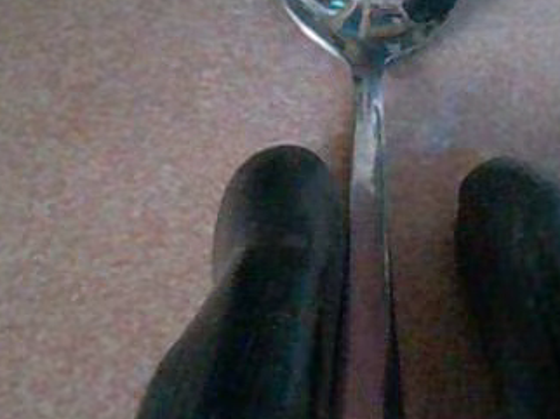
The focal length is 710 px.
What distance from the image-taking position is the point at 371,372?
0.316 feet

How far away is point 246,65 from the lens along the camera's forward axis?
0.13m

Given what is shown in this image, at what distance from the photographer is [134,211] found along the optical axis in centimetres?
11.2

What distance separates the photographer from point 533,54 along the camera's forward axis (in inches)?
5.44

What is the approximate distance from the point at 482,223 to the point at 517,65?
0.06m

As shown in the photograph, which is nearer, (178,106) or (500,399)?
(500,399)

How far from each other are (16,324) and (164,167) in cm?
3.2

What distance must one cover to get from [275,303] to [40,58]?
80 millimetres

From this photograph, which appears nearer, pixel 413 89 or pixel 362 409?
pixel 362 409

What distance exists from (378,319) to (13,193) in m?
0.06

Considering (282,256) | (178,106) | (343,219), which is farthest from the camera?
(178,106)

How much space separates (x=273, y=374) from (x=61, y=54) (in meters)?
0.09

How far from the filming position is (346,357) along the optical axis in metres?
0.10

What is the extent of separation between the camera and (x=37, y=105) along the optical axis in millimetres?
123

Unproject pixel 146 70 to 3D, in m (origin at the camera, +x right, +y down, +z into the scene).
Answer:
(-0.024, -0.025, 0.129)

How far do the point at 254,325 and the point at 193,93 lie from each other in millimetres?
67

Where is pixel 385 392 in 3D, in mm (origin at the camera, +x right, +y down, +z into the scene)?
(14, 25, 95)

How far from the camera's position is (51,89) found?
12.5cm

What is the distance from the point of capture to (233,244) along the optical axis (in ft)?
0.30

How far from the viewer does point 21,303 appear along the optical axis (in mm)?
103

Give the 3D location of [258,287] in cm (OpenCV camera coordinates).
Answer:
(-0.2, 0.8, 7.6)

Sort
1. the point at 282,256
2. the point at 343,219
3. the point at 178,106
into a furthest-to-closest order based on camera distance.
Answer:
the point at 178,106, the point at 343,219, the point at 282,256
